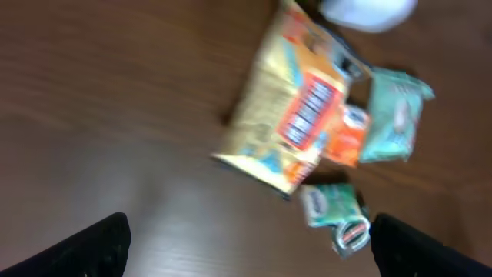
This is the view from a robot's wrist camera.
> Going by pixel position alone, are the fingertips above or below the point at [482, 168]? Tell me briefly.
In the camera image, the fingertips are below the point at [482, 168].
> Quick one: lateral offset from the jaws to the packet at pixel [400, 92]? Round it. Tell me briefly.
Should be 20 cm to the right.
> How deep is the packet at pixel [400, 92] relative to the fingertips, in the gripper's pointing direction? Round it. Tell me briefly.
Something like 25 cm.
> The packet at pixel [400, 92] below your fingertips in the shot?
No.
